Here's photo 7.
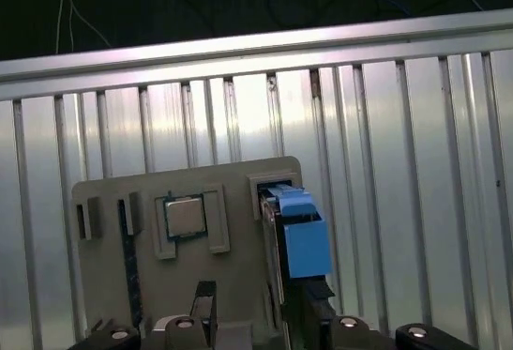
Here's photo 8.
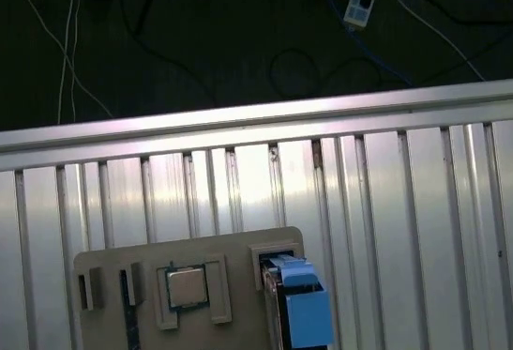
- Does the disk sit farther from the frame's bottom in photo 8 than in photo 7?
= no
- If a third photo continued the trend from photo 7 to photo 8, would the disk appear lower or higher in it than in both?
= lower
